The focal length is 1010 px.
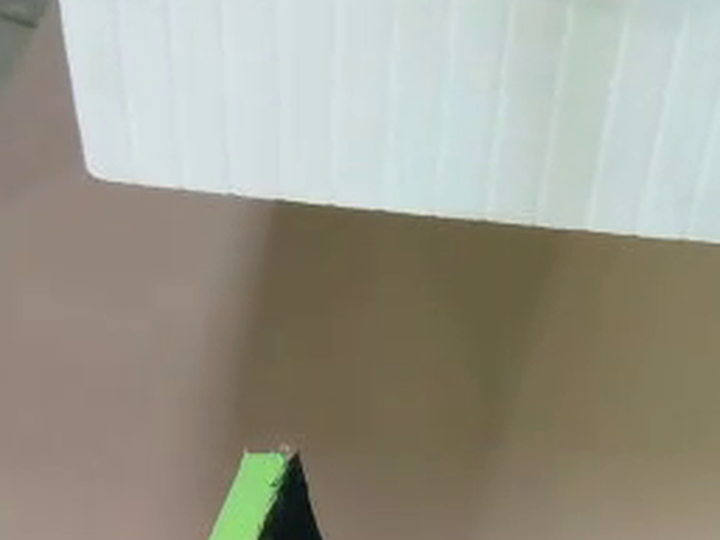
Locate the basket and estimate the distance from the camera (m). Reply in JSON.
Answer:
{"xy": [536, 29], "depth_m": 0.254}

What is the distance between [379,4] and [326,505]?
0.790ft

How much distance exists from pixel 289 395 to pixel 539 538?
0.13 m

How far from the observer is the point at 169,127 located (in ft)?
0.98

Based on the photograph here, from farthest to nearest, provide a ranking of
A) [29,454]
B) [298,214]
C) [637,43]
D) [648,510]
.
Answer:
[298,214]
[29,454]
[648,510]
[637,43]

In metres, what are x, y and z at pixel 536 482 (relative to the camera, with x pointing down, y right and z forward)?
(0.091, 0.073, 0.420)

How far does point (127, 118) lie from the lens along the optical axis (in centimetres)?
29.8

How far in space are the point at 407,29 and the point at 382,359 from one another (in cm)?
22.9

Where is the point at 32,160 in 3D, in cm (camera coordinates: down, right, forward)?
(-6.0, -19.0, 56.3)

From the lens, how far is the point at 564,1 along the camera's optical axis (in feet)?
0.81

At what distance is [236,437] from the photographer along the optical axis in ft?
1.48

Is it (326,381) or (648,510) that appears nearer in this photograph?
(648,510)

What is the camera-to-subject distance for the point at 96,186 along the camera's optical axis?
54.5cm

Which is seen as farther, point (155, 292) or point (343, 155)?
point (155, 292)

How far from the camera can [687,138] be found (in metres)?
0.27

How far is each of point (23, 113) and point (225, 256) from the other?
7.02 inches

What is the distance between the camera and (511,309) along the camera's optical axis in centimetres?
46.9

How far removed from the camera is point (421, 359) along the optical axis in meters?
0.46
